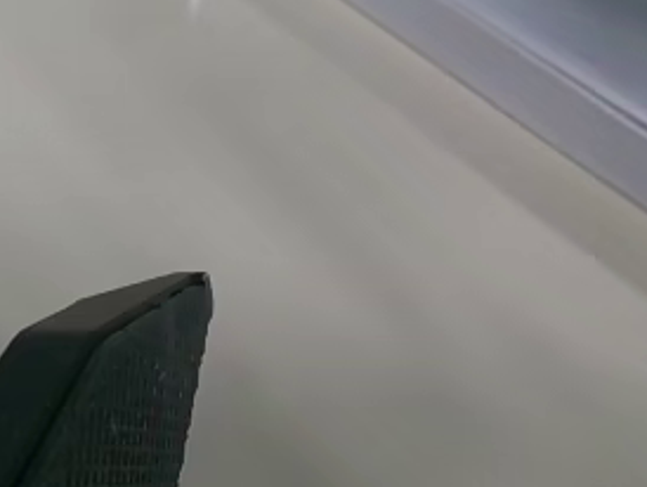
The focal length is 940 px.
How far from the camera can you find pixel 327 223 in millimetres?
213

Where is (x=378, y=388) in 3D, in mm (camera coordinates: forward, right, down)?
(183, 11, 28)

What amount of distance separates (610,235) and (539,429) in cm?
5.9

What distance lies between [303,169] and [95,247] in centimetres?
5.1

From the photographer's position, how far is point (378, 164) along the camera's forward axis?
0.744 ft

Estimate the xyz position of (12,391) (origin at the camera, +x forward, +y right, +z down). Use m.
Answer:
(0.073, -0.023, 0.011)

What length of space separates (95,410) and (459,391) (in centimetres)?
11.9

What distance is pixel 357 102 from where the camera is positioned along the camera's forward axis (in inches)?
9.49

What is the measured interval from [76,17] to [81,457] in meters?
0.208

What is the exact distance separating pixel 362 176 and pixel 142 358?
0.471ft

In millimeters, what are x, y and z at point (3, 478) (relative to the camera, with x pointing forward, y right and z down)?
(65, -21, 16)

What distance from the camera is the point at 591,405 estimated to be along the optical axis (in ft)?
0.602

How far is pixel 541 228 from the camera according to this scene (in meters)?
0.216

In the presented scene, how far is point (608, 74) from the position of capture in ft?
0.773

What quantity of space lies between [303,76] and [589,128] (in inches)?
2.98

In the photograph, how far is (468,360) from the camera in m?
0.190

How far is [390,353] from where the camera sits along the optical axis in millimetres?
189

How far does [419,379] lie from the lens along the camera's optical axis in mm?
185
